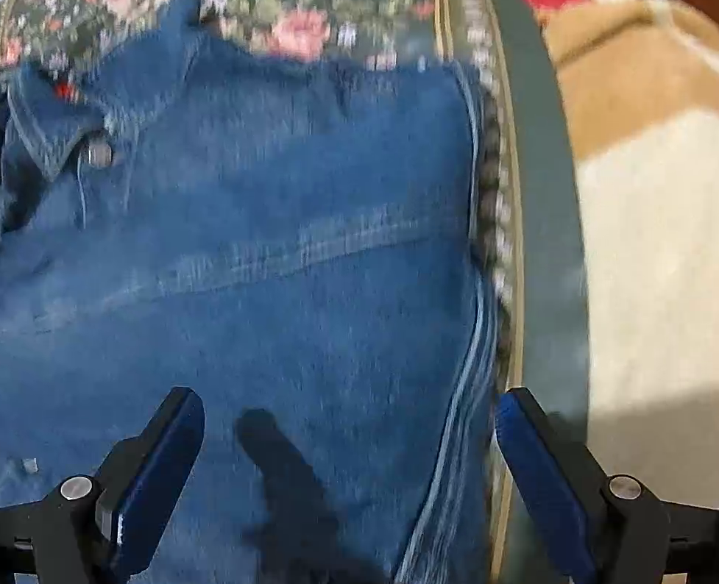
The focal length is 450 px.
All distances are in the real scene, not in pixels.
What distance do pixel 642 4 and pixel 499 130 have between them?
0.144m

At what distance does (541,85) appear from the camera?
198 millimetres

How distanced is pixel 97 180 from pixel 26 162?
8.0 centimetres

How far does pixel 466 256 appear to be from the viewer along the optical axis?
163mm

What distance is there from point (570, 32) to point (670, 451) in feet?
0.706

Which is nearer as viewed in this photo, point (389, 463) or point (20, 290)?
point (389, 463)

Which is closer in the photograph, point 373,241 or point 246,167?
point 373,241

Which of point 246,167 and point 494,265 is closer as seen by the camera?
point 494,265

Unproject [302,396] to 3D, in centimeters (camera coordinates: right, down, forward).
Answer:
(-2.0, 3.6, 15.2)

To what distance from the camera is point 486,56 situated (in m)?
0.217

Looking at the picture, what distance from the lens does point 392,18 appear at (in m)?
0.252

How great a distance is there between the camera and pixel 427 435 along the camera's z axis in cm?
13.7

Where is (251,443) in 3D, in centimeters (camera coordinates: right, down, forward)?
(-3.7, 5.3, 14.9)

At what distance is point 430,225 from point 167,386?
124mm

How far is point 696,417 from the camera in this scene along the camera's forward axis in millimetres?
124

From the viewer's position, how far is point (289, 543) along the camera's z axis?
126mm

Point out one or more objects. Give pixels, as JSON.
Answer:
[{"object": "jacket", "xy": [250, 250]}]

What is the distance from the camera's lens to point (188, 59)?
0.812ft
